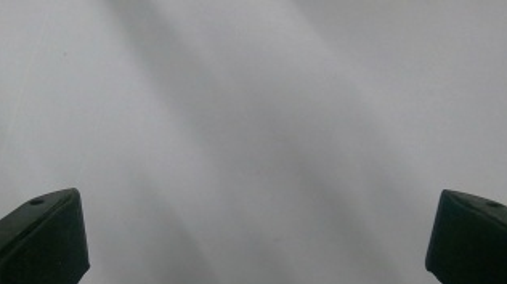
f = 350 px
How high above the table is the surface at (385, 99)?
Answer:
0 mm
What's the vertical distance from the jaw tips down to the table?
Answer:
35 mm
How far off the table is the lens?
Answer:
145 mm
